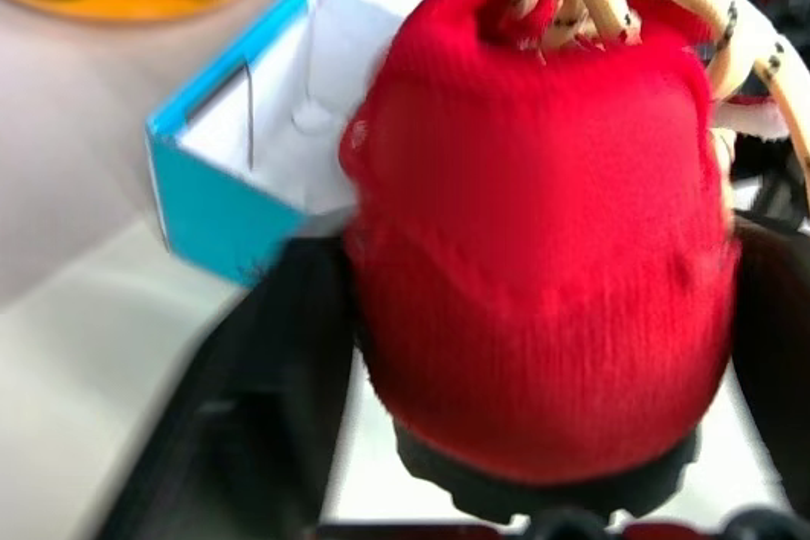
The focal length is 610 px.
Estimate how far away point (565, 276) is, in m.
0.069
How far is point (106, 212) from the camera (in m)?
0.291
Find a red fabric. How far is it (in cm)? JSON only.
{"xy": [540, 255], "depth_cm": 6.9}
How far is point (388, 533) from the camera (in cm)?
5.4
